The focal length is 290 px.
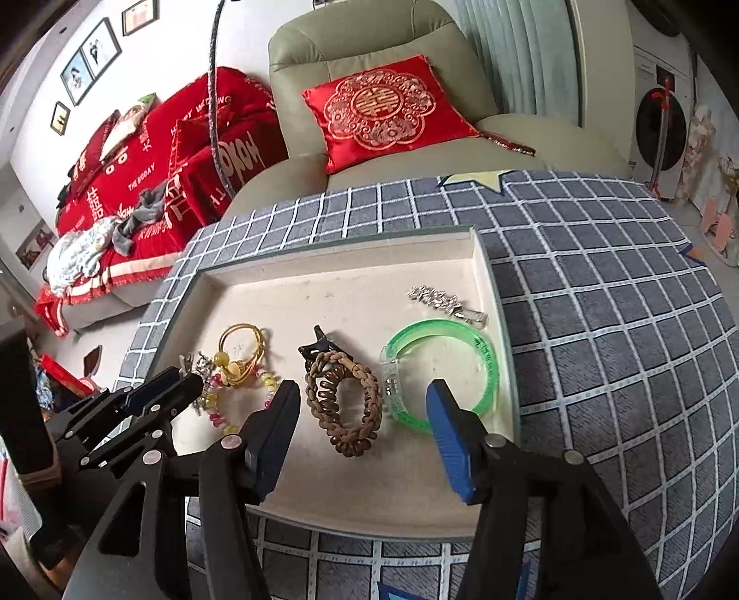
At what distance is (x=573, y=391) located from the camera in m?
0.143

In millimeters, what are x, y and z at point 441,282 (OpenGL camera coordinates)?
(65, 27, -224)

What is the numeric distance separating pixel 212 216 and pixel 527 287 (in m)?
0.850

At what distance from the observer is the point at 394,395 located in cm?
16.6

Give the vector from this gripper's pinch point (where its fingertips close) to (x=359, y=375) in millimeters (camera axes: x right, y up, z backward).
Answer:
(-2, 1, -39)

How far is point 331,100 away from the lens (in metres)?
0.654

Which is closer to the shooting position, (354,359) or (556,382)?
(556,382)

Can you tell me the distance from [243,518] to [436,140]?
0.774 m

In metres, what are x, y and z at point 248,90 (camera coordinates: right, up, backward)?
(-0.555, 1.098, -0.981)

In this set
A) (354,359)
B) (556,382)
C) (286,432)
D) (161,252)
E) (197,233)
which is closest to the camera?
(286,432)

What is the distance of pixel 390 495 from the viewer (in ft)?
0.461

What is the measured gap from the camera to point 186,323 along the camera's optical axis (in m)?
0.263

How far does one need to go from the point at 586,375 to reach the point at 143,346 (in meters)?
0.468

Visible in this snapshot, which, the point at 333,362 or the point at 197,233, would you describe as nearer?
the point at 333,362

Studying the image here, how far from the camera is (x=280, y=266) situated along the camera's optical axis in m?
0.267

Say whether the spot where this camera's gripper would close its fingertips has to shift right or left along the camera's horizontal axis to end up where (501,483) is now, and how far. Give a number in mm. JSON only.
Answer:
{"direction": "right", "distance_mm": 36}

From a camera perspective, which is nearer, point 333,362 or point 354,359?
point 333,362

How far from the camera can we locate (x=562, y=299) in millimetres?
183

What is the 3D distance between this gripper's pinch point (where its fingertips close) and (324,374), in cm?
5.3

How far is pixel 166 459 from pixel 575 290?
27.3cm

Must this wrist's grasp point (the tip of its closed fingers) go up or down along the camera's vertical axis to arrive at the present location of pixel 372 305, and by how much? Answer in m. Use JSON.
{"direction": "up", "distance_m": 0.044}

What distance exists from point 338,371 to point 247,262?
6.40 inches

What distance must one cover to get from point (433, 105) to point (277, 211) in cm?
56.4

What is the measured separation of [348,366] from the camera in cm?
17.6

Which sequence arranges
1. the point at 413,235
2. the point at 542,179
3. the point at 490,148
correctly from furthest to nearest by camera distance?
the point at 490,148 → the point at 542,179 → the point at 413,235

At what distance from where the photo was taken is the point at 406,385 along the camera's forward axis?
0.180m

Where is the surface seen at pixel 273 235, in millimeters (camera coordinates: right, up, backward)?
(-115, 103, -347)
